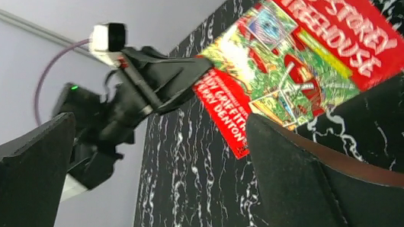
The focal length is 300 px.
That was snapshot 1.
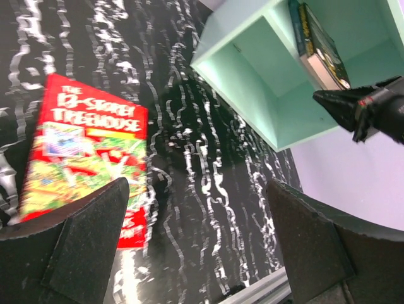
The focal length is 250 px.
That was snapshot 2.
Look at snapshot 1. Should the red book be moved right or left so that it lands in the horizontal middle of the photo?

left

